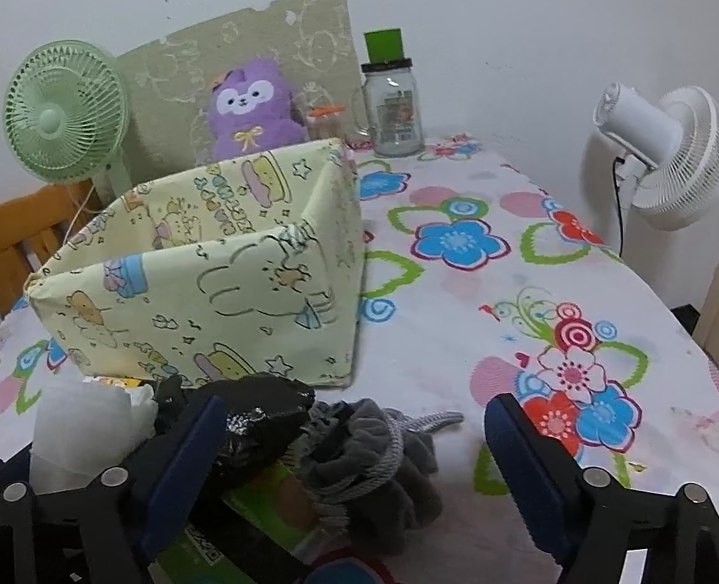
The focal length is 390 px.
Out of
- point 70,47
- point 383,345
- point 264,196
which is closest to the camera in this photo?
point 383,345

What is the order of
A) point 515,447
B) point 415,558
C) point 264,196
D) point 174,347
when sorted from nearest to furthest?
point 515,447 → point 415,558 → point 174,347 → point 264,196

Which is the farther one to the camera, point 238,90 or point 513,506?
point 238,90

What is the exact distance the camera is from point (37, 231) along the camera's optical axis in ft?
2.013

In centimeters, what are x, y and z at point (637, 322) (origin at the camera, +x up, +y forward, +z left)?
(-1.9, 19.4, -17.4)

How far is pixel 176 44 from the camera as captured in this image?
0.497m

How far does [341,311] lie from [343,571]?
117 millimetres

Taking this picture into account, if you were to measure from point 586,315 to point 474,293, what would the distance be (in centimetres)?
7.7

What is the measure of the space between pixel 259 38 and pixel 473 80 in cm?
36.9

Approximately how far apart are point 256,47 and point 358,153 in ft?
0.838

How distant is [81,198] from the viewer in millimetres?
581

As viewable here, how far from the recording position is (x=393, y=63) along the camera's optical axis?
1.434 ft

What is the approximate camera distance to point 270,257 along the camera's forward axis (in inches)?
5.93

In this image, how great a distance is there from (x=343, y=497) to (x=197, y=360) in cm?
12.0

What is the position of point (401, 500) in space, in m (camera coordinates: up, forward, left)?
(-0.065, 0.107, -0.013)

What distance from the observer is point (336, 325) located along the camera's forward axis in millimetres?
176

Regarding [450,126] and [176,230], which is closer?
[176,230]

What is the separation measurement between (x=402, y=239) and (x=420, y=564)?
250 mm

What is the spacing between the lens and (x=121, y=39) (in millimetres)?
469

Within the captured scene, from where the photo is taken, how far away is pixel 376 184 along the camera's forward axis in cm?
43.5

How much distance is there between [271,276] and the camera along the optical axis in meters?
0.156

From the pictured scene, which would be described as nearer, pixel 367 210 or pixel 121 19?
pixel 367 210

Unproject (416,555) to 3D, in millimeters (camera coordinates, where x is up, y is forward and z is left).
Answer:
(-103, 124, -23)
